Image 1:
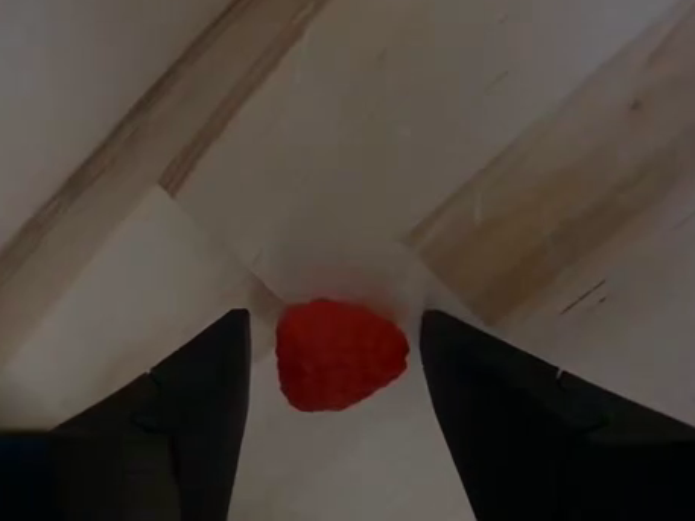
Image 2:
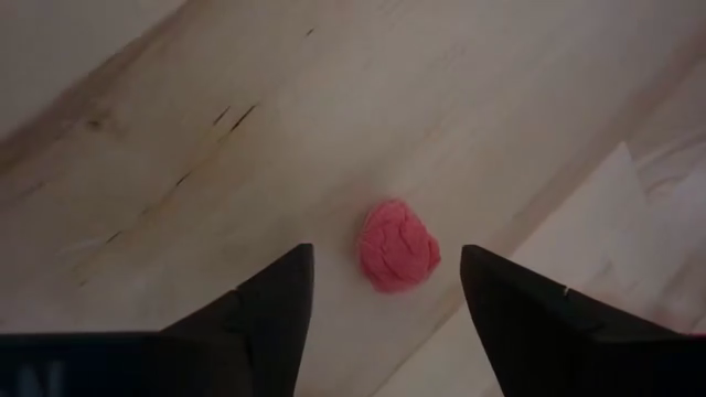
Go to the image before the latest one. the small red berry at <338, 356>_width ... 28 mm
